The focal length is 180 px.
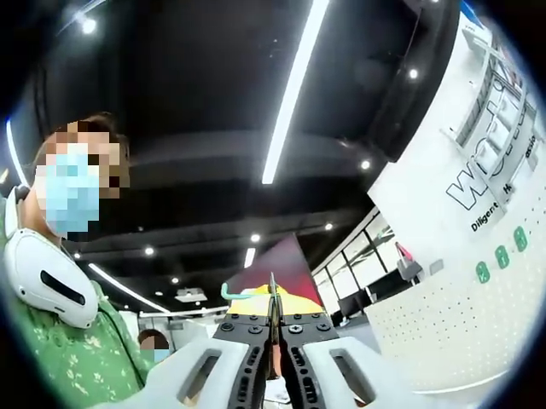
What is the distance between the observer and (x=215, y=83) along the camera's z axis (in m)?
1.41

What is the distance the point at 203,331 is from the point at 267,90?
7590mm

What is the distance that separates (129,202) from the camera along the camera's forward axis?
6.534ft

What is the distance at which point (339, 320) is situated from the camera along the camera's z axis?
92.27 inches

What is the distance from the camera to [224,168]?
85.13 inches

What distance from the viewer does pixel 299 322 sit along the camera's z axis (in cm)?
7.1

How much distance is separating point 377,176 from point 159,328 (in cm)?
802.7

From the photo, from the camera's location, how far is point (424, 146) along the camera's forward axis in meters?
1.85

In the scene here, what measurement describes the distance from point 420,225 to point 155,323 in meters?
8.12

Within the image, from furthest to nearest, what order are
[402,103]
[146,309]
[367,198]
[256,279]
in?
[146,309], [367,198], [402,103], [256,279]

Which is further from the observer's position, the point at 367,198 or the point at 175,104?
the point at 367,198

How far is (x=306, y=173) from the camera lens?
8.503ft

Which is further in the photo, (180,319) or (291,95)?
(180,319)

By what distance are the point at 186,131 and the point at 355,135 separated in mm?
2286

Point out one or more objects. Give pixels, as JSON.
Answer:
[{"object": "teal hook", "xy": [229, 296]}]

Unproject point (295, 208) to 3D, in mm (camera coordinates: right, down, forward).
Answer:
(342, -46, 3117)

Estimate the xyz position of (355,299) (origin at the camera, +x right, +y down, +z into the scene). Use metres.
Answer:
(1.266, 1.413, 2.431)

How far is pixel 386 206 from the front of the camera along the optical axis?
8.345ft
